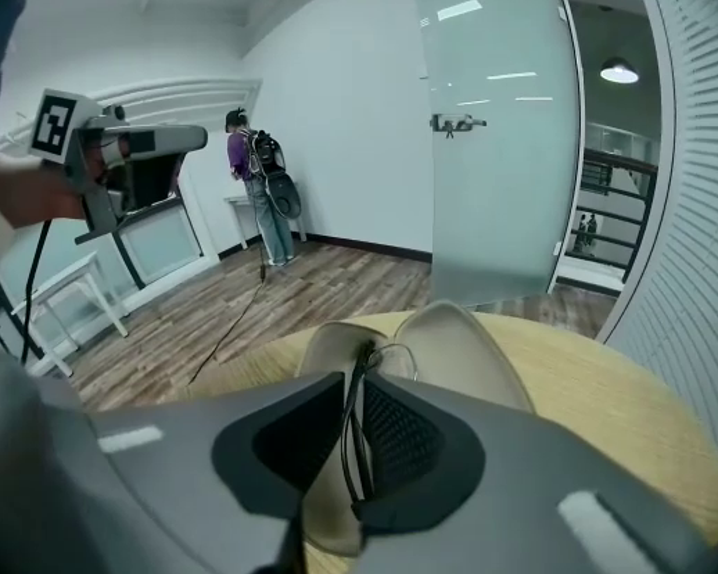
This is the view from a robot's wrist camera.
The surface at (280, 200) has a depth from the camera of 5.8 ft.
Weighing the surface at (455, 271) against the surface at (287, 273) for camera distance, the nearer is the surface at (455, 271).
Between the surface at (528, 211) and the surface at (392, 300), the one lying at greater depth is the surface at (392, 300).
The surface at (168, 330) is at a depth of 4.4 ft.
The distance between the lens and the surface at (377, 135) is 4.7 ft.
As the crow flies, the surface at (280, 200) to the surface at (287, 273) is 2.3 ft.
